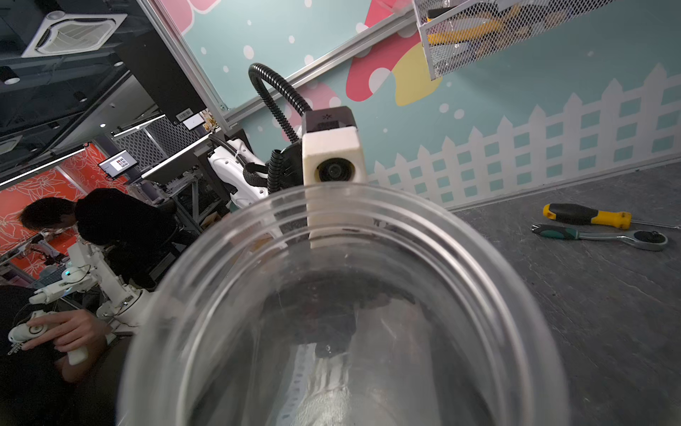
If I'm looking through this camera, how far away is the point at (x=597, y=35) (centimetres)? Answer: About 43.2 centimetres.
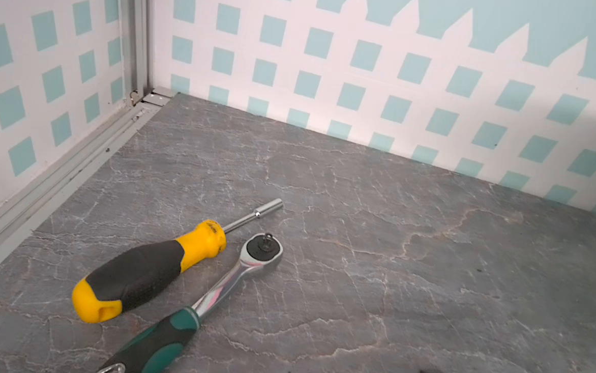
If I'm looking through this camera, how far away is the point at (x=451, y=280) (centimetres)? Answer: About 31.3 centimetres.
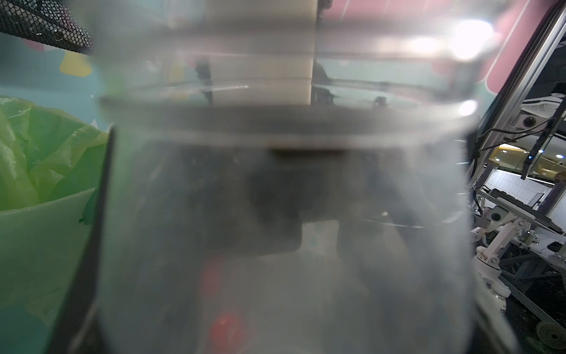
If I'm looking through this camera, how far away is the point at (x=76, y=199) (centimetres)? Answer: About 16.5 centimetres.
